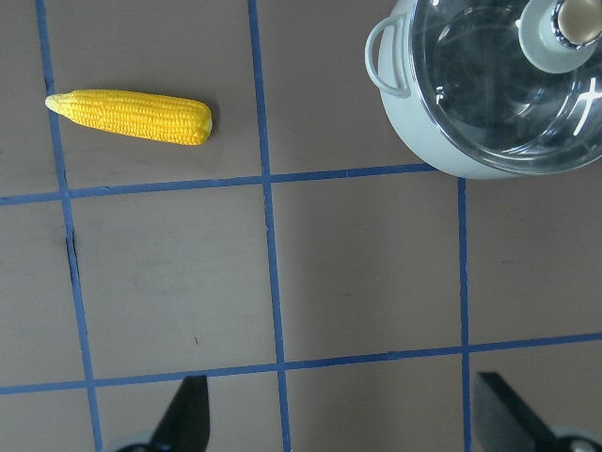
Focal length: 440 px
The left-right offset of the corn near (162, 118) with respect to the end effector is 16.5cm to the left.
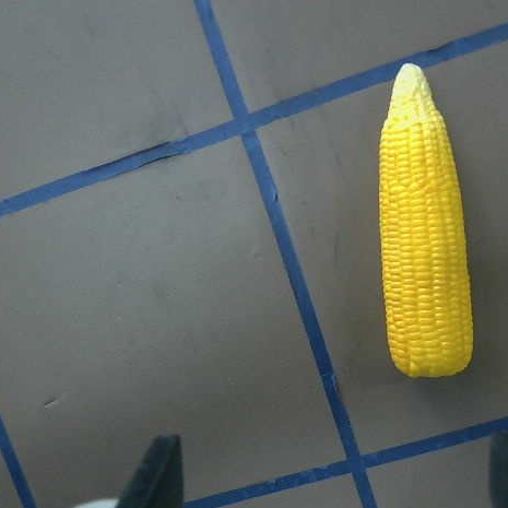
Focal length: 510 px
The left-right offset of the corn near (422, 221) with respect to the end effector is 6.0cm to the right.
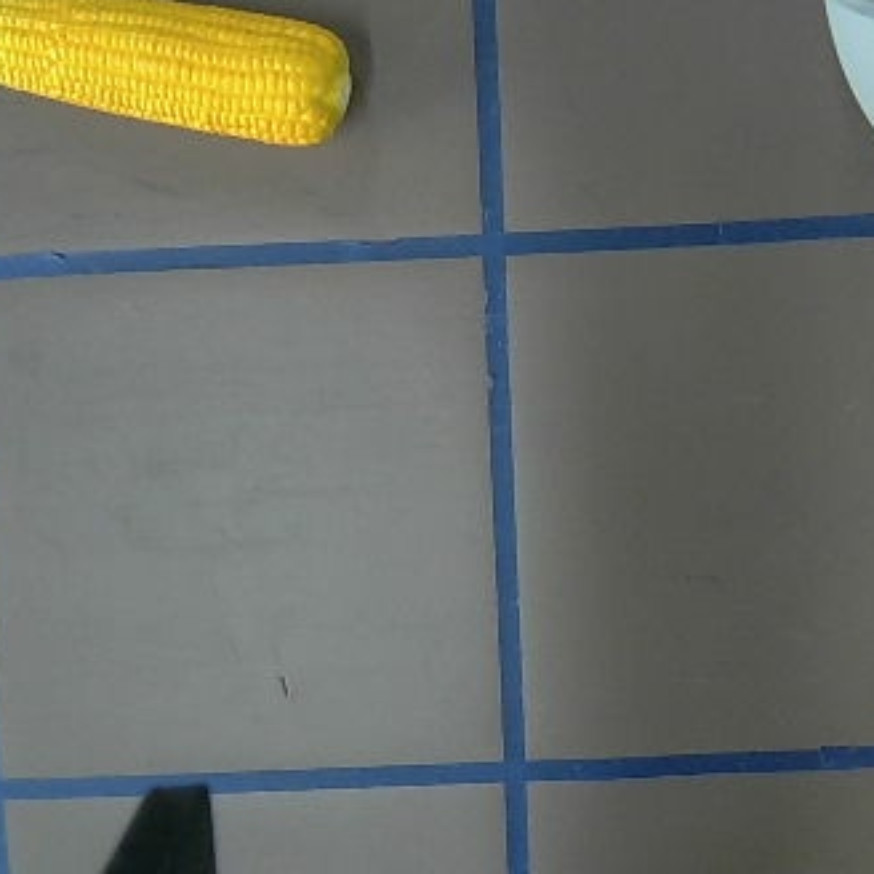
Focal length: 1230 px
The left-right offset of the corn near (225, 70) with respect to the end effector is 11.4cm to the left.
